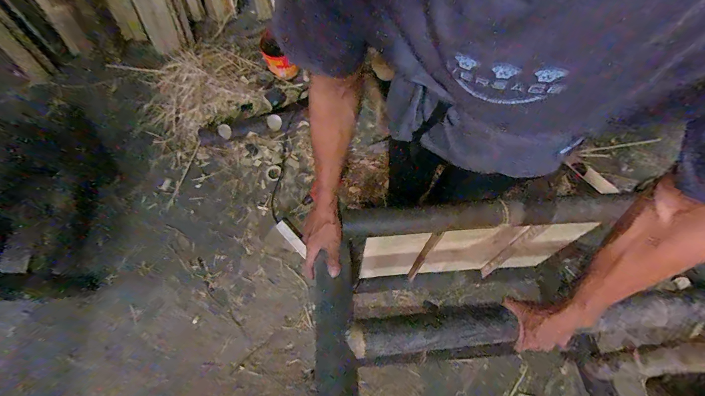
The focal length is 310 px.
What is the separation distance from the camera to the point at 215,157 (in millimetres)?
1286

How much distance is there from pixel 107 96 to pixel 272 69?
0.61 metres

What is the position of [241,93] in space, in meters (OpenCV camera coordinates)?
(-0.471, -0.446, 1.313)

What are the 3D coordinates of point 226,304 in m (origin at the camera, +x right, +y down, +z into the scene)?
(-0.472, 0.402, 1.157)

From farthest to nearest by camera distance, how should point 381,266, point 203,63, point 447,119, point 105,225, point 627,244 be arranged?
point 203,63
point 105,225
point 381,266
point 447,119
point 627,244

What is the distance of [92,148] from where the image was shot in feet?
3.71

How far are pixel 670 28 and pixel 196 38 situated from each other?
146.9 centimetres

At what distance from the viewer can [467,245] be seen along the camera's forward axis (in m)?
0.83

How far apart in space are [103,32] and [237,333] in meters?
1.12

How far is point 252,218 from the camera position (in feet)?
4.08

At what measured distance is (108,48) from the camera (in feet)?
3.49

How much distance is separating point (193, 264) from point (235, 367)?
406 mm

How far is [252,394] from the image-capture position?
1042mm

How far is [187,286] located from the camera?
116.6cm

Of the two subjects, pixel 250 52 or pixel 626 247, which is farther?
pixel 250 52

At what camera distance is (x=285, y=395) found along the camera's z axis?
1.04 meters

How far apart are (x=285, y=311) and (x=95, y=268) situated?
684 mm

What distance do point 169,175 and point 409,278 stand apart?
1043 millimetres

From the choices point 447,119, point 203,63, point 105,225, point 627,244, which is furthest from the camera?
point 203,63

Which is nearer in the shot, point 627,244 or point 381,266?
point 627,244

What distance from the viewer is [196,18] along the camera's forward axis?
1.24 meters

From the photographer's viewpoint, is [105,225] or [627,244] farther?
[105,225]

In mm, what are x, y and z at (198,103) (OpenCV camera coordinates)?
(-647, -395, 1293)
